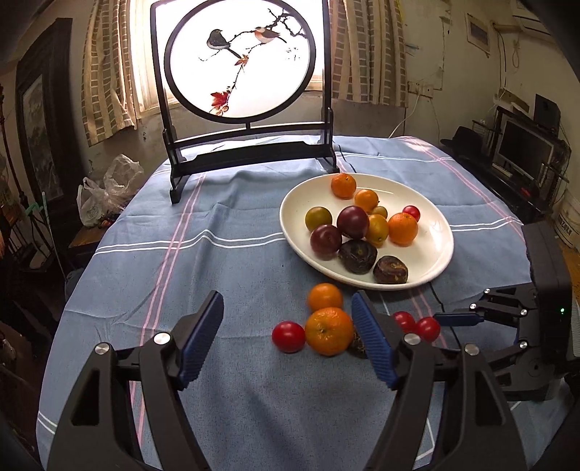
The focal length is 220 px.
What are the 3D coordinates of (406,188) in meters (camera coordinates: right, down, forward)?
(0.212, -0.088, 0.349)

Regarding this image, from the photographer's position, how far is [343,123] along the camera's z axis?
41.58 inches

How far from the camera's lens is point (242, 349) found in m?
0.19

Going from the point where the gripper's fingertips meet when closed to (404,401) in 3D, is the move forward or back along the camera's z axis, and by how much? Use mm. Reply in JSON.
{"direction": "back", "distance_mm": 85}

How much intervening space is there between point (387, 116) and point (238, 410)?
4.396 ft

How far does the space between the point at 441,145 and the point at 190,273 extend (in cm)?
151.4

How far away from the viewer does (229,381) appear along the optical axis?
16.5 cm

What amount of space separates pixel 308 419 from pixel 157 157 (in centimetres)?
133.2

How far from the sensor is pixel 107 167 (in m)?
1.01

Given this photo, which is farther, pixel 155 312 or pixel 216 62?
pixel 216 62

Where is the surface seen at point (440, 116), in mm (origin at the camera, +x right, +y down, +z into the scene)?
(953, -753, 983)

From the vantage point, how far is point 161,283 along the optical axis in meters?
0.25

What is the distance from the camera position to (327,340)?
0.547ft

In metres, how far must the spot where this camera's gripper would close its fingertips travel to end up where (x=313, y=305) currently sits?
0.09

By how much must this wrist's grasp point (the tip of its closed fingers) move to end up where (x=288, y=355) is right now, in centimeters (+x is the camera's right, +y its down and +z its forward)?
(0.1, 7.4, 5.7)

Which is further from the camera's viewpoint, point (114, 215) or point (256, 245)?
point (114, 215)

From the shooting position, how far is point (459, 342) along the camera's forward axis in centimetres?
17.0

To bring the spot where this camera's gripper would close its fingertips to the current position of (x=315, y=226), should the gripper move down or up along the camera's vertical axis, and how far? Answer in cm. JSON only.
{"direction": "up", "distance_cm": 5.0}

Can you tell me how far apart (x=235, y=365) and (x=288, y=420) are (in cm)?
7.2

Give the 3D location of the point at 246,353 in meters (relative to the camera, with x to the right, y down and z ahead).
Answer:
(-0.038, 0.109, 0.188)

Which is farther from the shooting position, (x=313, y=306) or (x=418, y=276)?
(x=418, y=276)

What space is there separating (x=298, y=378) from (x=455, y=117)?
161.9 centimetres

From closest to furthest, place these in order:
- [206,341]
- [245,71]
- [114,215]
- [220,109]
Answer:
[206,341] → [245,71] → [220,109] → [114,215]

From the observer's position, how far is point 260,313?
0.22m

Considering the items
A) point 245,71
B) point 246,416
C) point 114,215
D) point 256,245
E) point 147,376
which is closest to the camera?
point 147,376

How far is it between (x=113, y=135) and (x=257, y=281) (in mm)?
1068

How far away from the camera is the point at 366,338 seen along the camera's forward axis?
0.300ft
